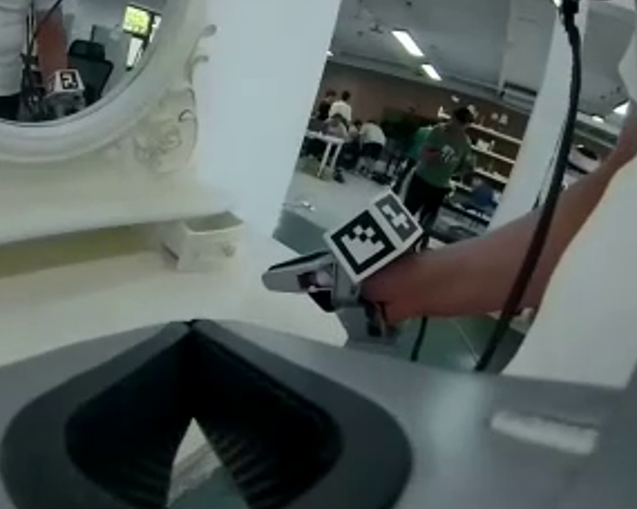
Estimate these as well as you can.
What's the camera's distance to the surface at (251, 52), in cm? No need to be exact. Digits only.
72

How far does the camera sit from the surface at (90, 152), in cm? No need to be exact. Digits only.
45

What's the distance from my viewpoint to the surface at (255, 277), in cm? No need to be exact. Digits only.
68

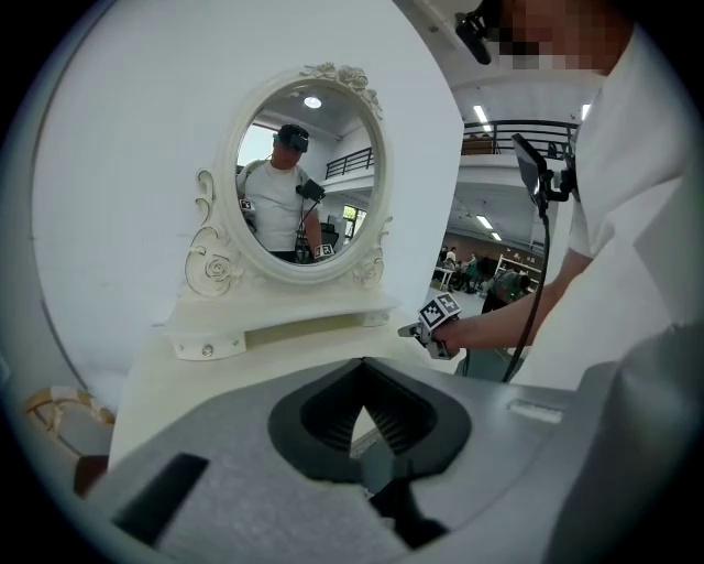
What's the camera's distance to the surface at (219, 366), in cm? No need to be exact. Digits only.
31

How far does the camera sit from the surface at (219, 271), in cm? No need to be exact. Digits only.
37

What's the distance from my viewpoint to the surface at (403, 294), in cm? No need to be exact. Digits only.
97

